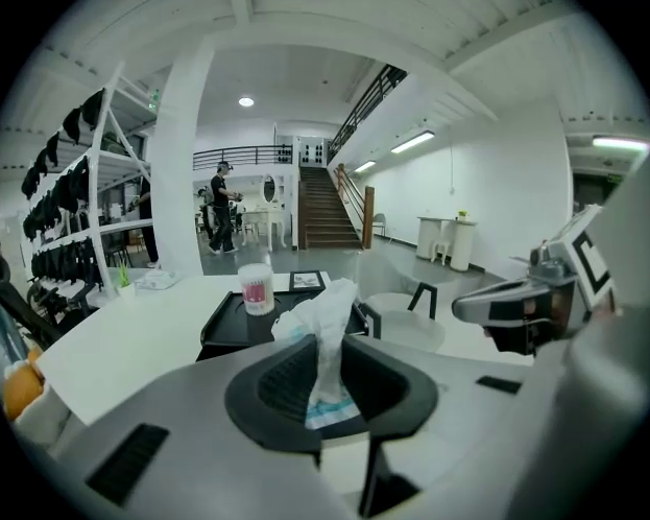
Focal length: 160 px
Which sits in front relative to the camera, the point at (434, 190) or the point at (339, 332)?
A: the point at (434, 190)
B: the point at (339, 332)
B

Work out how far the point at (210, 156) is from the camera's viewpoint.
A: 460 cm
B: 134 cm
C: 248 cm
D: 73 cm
A

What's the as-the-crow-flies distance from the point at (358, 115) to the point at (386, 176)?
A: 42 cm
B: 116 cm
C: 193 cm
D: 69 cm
C

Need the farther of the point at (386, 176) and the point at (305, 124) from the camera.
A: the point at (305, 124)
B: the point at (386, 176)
A

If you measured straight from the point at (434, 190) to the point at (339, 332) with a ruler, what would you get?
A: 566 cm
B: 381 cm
B

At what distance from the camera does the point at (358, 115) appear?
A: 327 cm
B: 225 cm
A

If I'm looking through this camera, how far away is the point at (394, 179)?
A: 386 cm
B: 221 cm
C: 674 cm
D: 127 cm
A

